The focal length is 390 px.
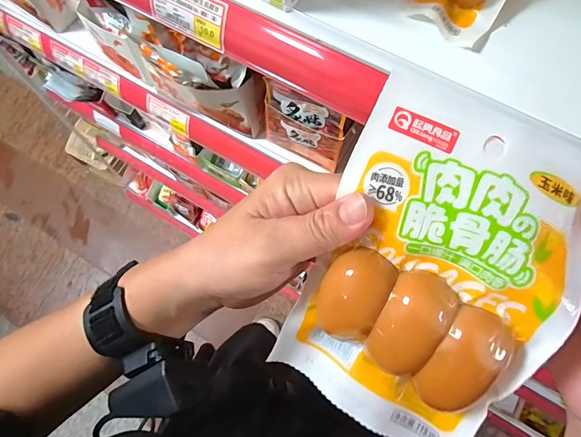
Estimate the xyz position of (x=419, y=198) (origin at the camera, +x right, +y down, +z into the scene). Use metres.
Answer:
(0.058, -0.009, 0.177)

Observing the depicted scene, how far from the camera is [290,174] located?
0.204m

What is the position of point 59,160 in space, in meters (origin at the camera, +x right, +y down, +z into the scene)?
(-0.881, -0.223, 1.448)

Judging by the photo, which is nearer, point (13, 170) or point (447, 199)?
point (447, 199)

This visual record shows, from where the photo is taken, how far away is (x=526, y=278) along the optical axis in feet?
0.565

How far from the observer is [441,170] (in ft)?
0.577

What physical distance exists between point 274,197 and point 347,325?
0.073m

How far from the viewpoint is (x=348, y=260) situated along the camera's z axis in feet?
0.634

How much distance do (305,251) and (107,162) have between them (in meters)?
1.219

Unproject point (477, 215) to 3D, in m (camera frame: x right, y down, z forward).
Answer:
(0.082, -0.002, 0.173)

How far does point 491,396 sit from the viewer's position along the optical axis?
0.189 meters

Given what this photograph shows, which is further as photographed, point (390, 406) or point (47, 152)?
point (47, 152)

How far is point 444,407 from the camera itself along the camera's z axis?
0.624ft

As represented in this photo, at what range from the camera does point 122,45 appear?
474 millimetres

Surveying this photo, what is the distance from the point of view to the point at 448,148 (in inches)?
6.90

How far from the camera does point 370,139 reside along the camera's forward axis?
0.588 ft

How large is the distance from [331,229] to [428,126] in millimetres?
64

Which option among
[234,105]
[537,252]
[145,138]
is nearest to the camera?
[537,252]

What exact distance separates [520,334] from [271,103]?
0.331 metres

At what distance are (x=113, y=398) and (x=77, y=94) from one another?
622 mm

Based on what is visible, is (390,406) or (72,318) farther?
(72,318)

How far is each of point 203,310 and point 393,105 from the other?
0.542ft

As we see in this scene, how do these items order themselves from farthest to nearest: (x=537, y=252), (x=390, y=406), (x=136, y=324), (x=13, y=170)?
(x=13, y=170), (x=136, y=324), (x=390, y=406), (x=537, y=252)
